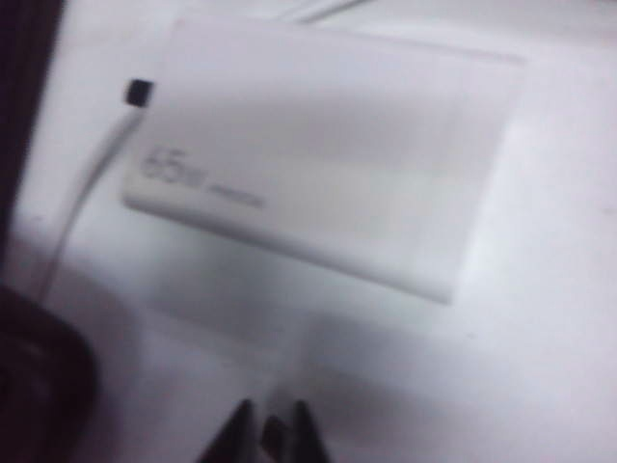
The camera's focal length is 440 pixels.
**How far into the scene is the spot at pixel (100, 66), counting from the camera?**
It's about 0.126 m away.

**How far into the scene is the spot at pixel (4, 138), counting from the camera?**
It's about 0.124 m away.

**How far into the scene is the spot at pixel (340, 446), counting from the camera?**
It's about 0.100 m away.

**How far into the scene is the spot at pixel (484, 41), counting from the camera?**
It's about 0.101 m away.

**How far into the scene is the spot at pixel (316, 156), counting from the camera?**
It's about 0.076 m away.

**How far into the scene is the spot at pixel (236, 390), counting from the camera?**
It's about 0.107 m away.

